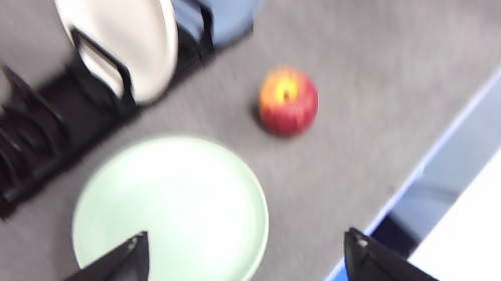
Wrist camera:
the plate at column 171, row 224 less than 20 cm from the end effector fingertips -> no
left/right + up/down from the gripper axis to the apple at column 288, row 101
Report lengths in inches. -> 1.8 right; 2.2 down
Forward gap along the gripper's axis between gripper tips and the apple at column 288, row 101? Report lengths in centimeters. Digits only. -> 39.8
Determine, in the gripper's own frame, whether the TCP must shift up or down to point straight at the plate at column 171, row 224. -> down
